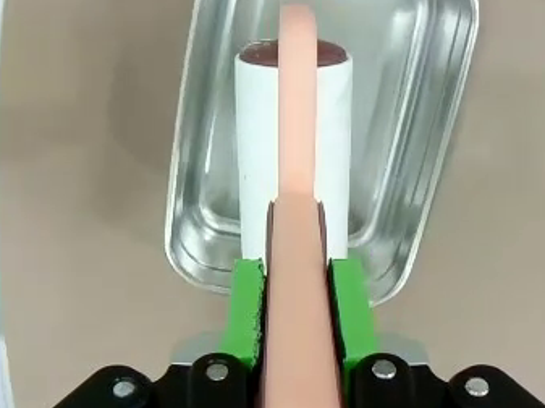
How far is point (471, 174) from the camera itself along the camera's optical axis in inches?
13.18

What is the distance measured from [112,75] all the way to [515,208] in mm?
252

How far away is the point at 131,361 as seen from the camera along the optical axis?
0.391 meters

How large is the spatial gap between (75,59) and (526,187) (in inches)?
10.88

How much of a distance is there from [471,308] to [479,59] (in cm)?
16.4

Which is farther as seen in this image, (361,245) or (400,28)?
(361,245)

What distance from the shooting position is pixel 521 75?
31.1 cm

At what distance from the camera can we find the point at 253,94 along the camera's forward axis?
199mm

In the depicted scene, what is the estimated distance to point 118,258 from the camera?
35.9cm

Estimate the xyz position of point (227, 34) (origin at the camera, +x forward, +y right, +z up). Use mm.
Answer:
(303, -25, 89)

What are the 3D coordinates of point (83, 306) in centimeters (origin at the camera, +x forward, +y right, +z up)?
(37.4, -12.5, -6.9)

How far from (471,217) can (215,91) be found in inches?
6.70

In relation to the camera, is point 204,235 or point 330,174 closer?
point 330,174

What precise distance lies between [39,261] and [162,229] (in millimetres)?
88

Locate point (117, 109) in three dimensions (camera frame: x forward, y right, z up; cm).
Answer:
(32.1, -8.8, 5.2)

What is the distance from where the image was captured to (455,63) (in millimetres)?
261

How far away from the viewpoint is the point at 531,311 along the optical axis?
0.373m

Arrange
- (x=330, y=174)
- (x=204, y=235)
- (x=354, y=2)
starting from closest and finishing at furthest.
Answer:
1. (x=330, y=174)
2. (x=354, y=2)
3. (x=204, y=235)

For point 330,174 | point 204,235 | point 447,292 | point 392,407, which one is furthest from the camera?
point 447,292

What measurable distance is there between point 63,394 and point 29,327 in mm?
61

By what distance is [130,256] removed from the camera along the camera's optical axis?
35.8 cm

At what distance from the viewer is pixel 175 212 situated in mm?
291

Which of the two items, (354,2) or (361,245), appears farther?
(361,245)
